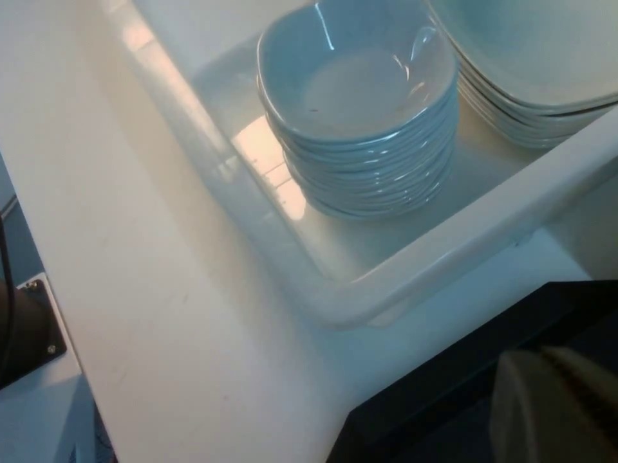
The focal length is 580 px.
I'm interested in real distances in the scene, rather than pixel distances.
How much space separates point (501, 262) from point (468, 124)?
0.130 metres

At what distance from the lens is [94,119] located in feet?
1.985

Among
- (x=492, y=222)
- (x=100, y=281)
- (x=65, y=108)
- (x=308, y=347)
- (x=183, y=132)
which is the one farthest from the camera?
(x=65, y=108)

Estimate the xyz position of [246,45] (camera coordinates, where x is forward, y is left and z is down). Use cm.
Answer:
(58.6, 6.2, -18.5)

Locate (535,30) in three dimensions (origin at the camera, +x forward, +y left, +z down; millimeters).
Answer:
(451, -175, -155)

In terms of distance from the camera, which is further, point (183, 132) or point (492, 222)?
point (183, 132)

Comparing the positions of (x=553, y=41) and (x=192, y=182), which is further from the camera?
(x=192, y=182)

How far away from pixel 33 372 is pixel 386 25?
0.396m

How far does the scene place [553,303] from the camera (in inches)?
15.65

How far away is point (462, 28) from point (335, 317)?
0.272 meters

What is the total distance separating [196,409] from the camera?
446 millimetres

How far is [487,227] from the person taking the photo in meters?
0.315

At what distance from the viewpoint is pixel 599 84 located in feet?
1.375

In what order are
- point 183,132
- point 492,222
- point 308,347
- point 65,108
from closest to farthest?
point 492,222 → point 183,132 → point 308,347 → point 65,108

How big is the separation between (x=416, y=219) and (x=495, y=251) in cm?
6.8

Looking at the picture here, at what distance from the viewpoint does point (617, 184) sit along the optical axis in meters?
0.453

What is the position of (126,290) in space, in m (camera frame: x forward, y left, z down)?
(0.506, 0.156, 0.051)

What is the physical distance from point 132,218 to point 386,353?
0.264 metres

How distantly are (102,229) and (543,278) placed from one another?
1.252ft

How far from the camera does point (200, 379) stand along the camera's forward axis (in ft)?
1.497

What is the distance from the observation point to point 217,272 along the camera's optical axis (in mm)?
495

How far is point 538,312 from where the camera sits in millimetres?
397
